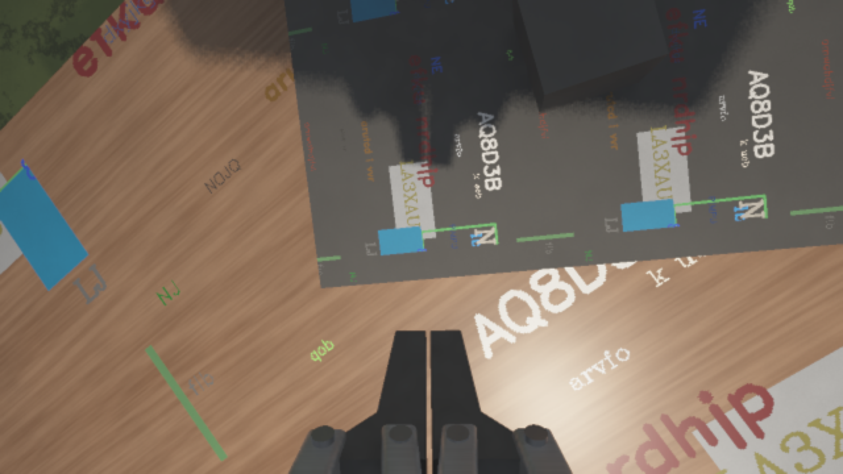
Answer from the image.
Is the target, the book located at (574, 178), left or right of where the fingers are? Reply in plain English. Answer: To center on the book located at (574, 178), the arm must translate right.
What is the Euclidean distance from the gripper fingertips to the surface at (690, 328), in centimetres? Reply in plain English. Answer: The separation between the fingertips and the surface at (690, 328) measures 15.4 cm.
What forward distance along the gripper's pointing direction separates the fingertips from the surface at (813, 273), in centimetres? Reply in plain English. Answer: For the fingertips to be even with the surface at (813, 273), the arm must advance 8.0 cm.
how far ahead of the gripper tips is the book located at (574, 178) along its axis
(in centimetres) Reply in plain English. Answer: The book located at (574, 178) lies ahead of the gripper tips, along the gripper axis, by 9.4 cm.
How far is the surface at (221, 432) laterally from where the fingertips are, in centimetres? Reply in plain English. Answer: Measured sideways from the fingers, the position of the surface at (221, 432) is 11.9 cm to the left.
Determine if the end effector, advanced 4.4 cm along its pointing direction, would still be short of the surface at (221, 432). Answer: Yes
